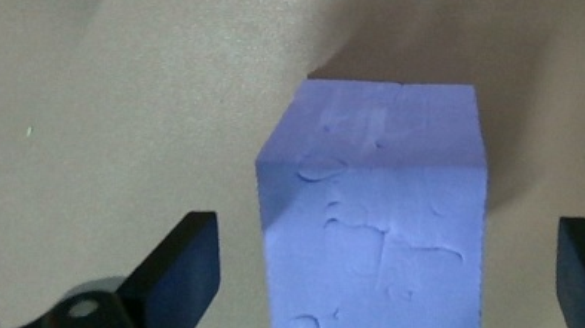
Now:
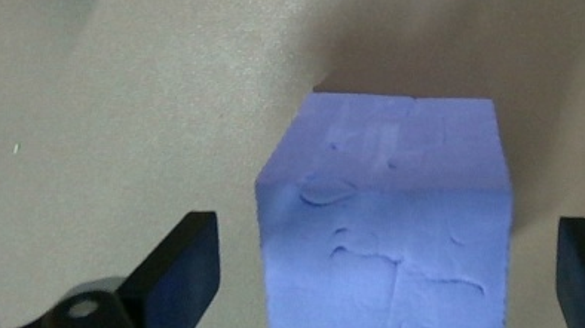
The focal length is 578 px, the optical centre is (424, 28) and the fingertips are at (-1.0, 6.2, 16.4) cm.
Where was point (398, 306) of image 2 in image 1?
[385, 271]
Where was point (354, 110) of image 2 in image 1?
[345, 95]
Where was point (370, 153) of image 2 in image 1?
[360, 134]
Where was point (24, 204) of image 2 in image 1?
[37, 183]
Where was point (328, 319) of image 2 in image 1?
[322, 284]
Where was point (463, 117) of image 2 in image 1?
[446, 102]
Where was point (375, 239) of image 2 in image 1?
[364, 211]
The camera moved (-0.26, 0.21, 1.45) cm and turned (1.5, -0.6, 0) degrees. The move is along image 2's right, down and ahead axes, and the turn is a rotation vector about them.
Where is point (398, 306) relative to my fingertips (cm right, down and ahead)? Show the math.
Match in image 1: (385, 271)
Lens distortion: small
With the camera's turn undone = (385, 271) rotated by (-1.5, 0.6, 0) degrees = (391, 289)
Shift in y = 289 − 306 = -17 px
Pixels from centre = 289 − 28 = 261 px
Depth = (focal length × move down − pixels from centre × move ahead) ÷ shift = (578 × 0.21 − 261 × 1.45) ÷ (-17) = (121.38 − 378.45) ÷ (-17) = -257.07 ÷ (-17) = 15.1 cm
Right of the camera = (x − centre x) × depth ÷ focal length = (398 − 424) × 15.1 ÷ 578 = -0.7 cm
Down from the camera = (y − centre y) × depth ÷ focal length = (306 − 28) × 15.1 ÷ 578 = 7.3 cm
From the fingertips = (right, down, depth) − fingertips = (-0.7, 7.3, 15.1) − (-1.0, 6.2, 16.4) = (0.3, 1.1, -1.3) cm
Between the fingers? yes
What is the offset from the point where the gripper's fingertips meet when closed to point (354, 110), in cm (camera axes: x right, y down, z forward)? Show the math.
Match in image 1: (345, 95)
Lens distortion: small
With the camera's turn undone = (345, 95) rotated by (-1.5, 0.6, 0) degrees = (351, 110)
Shift in x = 351 − 354 = -3 px, too small to triangulate
Depth ≈ 18.2 cm
Right of the camera = (x − centre x) × depth ÷ focal length = (354 − 424) × 18.2 ÷ 578 = -2.2 cm
Down from the camera = (y − centre y) × depth ÷ focal length = (110 − 28) × 18.2 ÷ 578 = 2.6 cm
From the fingertips = (right, down, depth) − fingertips = (-2.2, 2.6, 18.2) − (-1.0, 6.2, 16.4) = (-1.2, -3.6, 1.8) cm
Between the fingers? no
